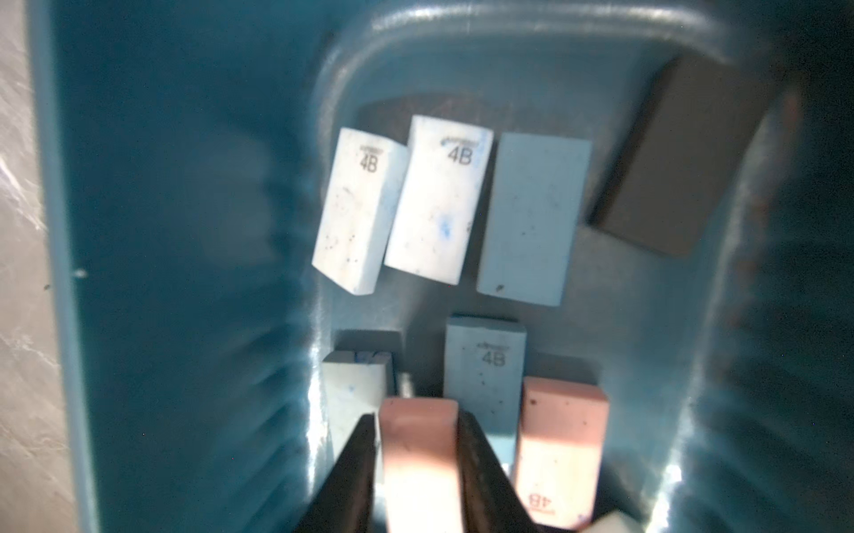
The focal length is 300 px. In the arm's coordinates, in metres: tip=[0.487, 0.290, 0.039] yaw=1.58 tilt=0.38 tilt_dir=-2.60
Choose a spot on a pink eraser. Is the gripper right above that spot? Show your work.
Pink eraser: at (565, 409)
Where the gripper would land: (419, 430)
Gap right in the picture ≈ 0.045 m
Gap up in the picture ≈ 0.008 m
Picture right, in the arm's axes = (cos(yaw), sin(yaw)) = (cos(1.58), sin(1.58)) = (-0.009, 1.000)
Picture up, in the arm's axes = (-sin(yaw), cos(yaw)) = (-1.000, -0.009)
Move = gap right * picture right + gap up * picture up = 0.045 * (-0.009, 1.000) + 0.008 * (-1.000, -0.009) = (-0.008, 0.045) m
New position = tip + move = (0.487, 0.290) + (-0.008, 0.045) = (0.479, 0.335) m
Length of the move = sqrt((-0.008)^2 + 0.045^2) = 0.046 m
Lined up (within 0.02 m)? 0.046 >= 0.02, so no
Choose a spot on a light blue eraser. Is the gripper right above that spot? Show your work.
Light blue eraser: at (541, 165)
Where the gripper would land: (419, 430)
Gap right in the picture ≈ 0.033 m
Gap up in the picture ≈ 0.076 m
Picture right, in the arm's axes = (cos(yaw), sin(yaw)) = (cos(1.58), sin(1.58)) = (-0.009, 1.000)
Picture up, in the arm's axes = (-sin(yaw), cos(yaw)) = (-1.000, -0.009)
Move = gap right * picture right + gap up * picture up = 0.033 * (-0.009, 1.000) + 0.076 * (-1.000, -0.009) = (-0.076, 0.032) m
New position = tip + move = (0.487, 0.290) + (-0.076, 0.032) = (0.411, 0.322) m
Length of the move = sqrt((-0.076)^2 + 0.032^2) = 0.082 m
Lined up (within 0.02 m)? 0.082 >= 0.02, so no
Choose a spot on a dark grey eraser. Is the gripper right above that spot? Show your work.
Dark grey eraser: at (707, 102)
Where the gripper would land: (419, 430)
Gap right in the picture ≈ 0.072 m
Gap up in the picture ≈ 0.089 m
Picture right, in the arm's axes = (cos(yaw), sin(yaw)) = (cos(1.58), sin(1.58)) = (-0.009, 1.000)
Picture up, in the arm's axes = (-sin(yaw), cos(yaw)) = (-1.000, -0.009)
Move = gap right * picture right + gap up * picture up = 0.072 * (-0.009, 1.000) + 0.089 * (-1.000, -0.009) = (-0.090, 0.071) m
New position = tip + move = (0.487, 0.290) + (-0.090, 0.071) = (0.397, 0.361) m
Length of the move = sqrt((-0.090)^2 + 0.071^2) = 0.115 m
Lined up (within 0.02 m)? 0.115 >= 0.02, so no
